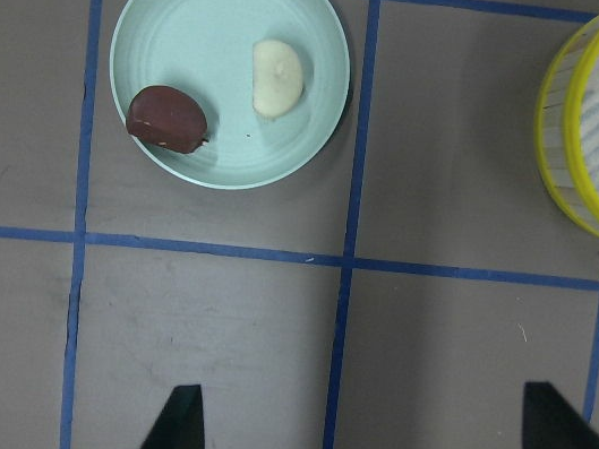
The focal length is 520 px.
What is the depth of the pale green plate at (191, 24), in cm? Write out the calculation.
True size: about 19.9 cm
Opposite edges: (110, 68), (349, 68)
Size in the image = 349 - 110 = 239 px
Distance from the camera = focal length * true size / size in the image = 520 * 19.9 / 239 = 43.3 cm
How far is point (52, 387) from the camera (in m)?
0.475
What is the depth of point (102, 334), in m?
0.473
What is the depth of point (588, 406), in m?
0.492
